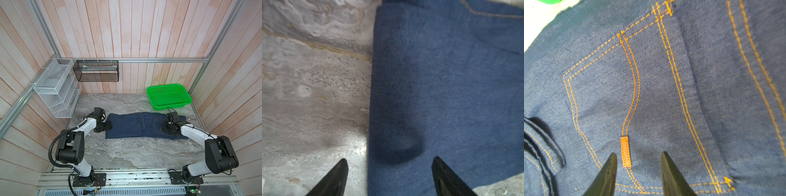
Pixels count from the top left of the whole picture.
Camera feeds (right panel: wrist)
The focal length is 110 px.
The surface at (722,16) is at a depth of 8.7 cm.
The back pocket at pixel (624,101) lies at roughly 11.3 cm from the camera.
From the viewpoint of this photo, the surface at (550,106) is 12.6 cm away.
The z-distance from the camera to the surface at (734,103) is 9.8 cm.
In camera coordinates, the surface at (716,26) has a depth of 8.9 cm.
